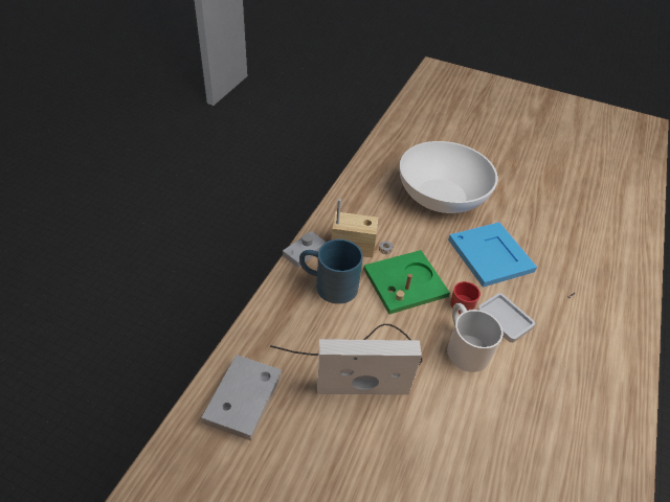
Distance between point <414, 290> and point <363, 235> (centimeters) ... 13.6 centimeters
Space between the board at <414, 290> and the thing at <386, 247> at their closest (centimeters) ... 1.9 centimeters
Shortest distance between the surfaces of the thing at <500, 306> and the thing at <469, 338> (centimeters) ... 3.8 centimeters
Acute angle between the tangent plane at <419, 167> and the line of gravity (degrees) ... 43°
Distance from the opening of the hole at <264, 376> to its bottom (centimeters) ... 1.2 centimeters
